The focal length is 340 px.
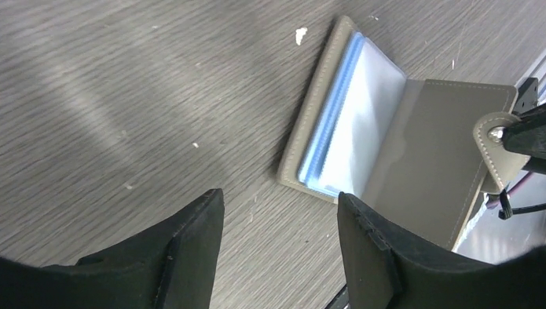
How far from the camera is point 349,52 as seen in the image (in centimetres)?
19.7

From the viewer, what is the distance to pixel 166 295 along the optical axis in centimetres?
8.0

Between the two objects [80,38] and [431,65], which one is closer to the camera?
[80,38]

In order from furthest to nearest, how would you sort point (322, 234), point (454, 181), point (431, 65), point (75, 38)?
point (431, 65) > point (322, 234) > point (454, 181) > point (75, 38)

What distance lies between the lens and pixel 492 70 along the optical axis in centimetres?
35.4

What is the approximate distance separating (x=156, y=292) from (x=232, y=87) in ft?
0.37

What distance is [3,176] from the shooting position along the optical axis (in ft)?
0.39

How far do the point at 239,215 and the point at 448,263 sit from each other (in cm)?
13.1

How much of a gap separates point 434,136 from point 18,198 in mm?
216

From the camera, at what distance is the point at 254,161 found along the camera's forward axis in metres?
0.18

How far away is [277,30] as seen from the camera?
176 millimetres

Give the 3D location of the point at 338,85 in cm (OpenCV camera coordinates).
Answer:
(3.8, -4.0, 19.6)

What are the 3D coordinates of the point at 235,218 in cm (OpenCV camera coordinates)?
(-2.0, 3.5, 18.6)

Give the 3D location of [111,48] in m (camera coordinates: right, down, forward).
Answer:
(-0.062, -0.041, 0.132)

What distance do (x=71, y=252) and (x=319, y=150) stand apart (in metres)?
0.13

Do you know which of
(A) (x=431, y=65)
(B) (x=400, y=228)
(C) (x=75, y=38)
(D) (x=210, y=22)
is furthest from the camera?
(A) (x=431, y=65)

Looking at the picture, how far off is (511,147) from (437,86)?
0.238 ft

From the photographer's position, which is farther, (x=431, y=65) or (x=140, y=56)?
(x=431, y=65)

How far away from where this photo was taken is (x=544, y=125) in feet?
0.47

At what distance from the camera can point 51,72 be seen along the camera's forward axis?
0.12m

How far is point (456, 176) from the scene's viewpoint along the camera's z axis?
0.19 metres

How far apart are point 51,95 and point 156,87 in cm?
3.8

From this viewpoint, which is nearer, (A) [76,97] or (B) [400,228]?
(B) [400,228]
